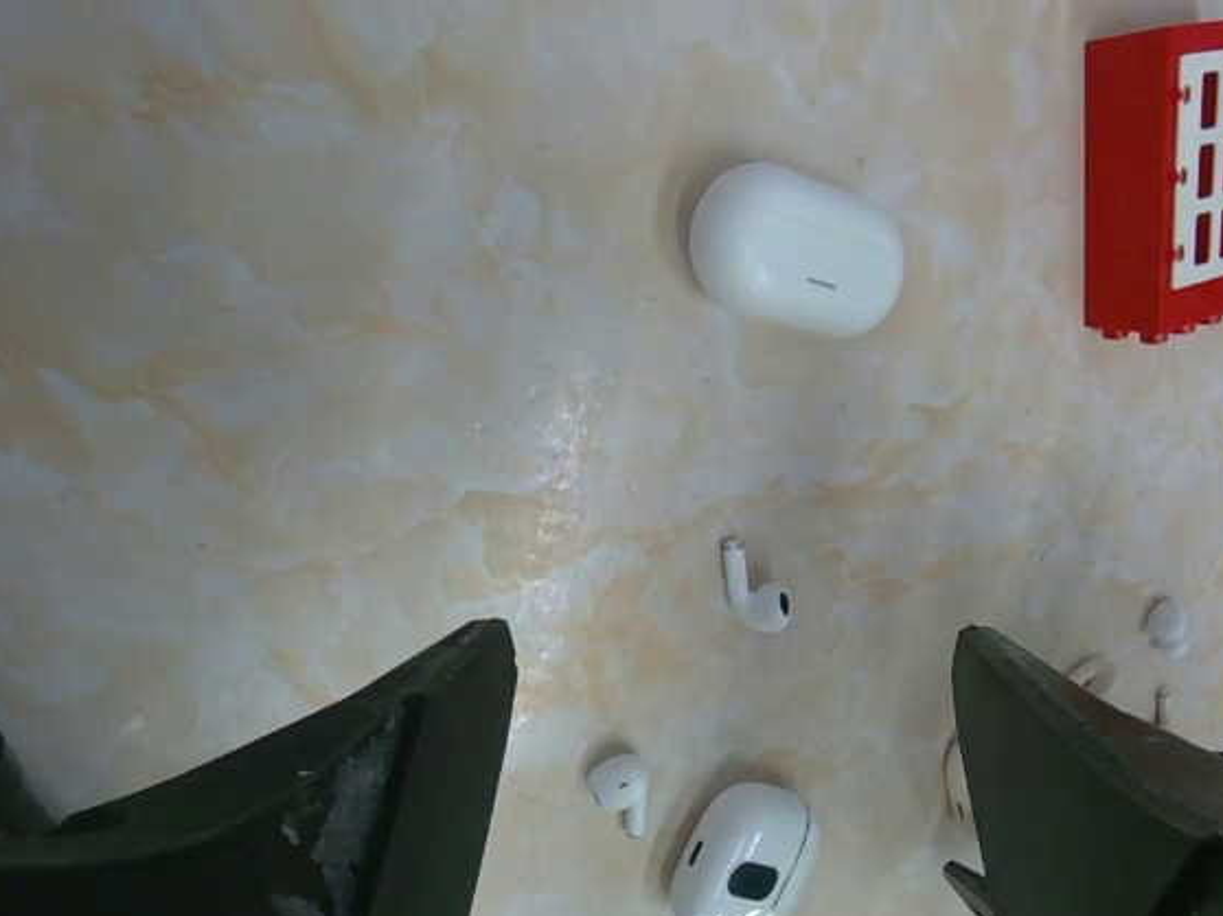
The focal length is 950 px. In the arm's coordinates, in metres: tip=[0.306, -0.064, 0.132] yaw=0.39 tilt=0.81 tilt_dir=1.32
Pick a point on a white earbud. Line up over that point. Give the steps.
White earbud: at (759, 603)
Spot straight below the gripper: (485, 507)
Offset right in the picture ≈ 0.081 m
Offset up in the picture ≈ -0.039 m
Picture right, in the arm's axes = (cos(yaw), sin(yaw)) = (cos(0.39), sin(0.39)) = (0.925, 0.380)
Picture up, in the arm's axes = (-sin(yaw), cos(yaw)) = (-0.380, 0.925)
Move = offset right × picture right + offset up × picture up = 0.081 × (0.925, 0.380) + (-0.039) × (-0.380, 0.925) = (0.090, -0.005) m
Target = tip + move = (0.306, -0.064) + (0.090, -0.005) = (0.396, -0.069) m
Distance to move = √(0.090² + (-0.005)²) = 0.090 m
Lined up already (within 0.02 m)? 0.090 ≥ 0.02, so no
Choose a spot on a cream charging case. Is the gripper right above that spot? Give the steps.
Cream charging case: at (796, 250)
Spot straight below the gripper: (485, 507)
Offset right in the picture ≈ 0.078 m
Offset up in the picture ≈ 0.064 m
Picture right, in the arm's axes = (cos(yaw), sin(yaw)) = (cos(0.39), sin(0.39)) = (0.925, 0.380)
Picture up, in the arm's axes = (-sin(yaw), cos(yaw)) = (-0.380, 0.925)
Move = offset right × picture right + offset up × picture up = 0.078 × (0.925, 0.380) + 0.064 × (-0.380, 0.925) = (0.048, 0.089) m
Target = tip + move = (0.306, -0.064) + (0.048, 0.089) = (0.354, 0.025) m
Distance to move = √(0.048² + 0.089²) = 0.101 m
Lined up (within 0.02 m)? 0.101 ≥ 0.02, so no
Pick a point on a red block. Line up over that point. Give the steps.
Red block: at (1184, 77)
Spot straight below the gripper: (485, 507)
Offset right in the picture ≈ 0.218 m
Offset up in the picture ≈ 0.120 m
Picture right, in the arm's axes = (cos(yaw), sin(yaw)) = (cos(0.39), sin(0.39)) = (0.925, 0.380)
Picture up, in the arm's axes = (-sin(yaw), cos(yaw)) = (-0.380, 0.925)
Move = offset right × picture right + offset up × picture up = 0.218 × (0.925, 0.380) + 0.120 × (-0.380, 0.925) = (0.156, 0.194) m
Target = tip + move = (0.306, -0.064) + (0.156, 0.194) = (0.462, 0.130) m
Distance to move = √(0.156² + 0.194²) = 0.249 m
Lined up already (within 0.02 m)? 0.249 ≥ 0.02, so no
